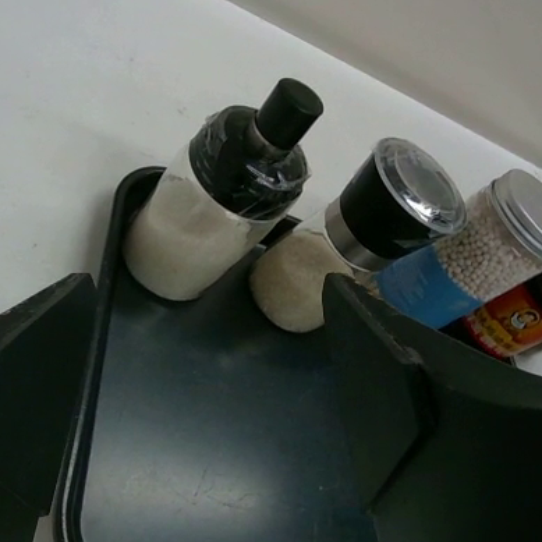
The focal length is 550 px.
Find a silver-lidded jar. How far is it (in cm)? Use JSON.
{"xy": [399, 204], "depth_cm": 26.6}
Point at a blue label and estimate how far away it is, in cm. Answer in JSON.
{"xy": [415, 286], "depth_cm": 34.2}
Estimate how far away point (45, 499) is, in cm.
11.0
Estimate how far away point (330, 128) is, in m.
0.54
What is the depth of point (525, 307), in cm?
35.7
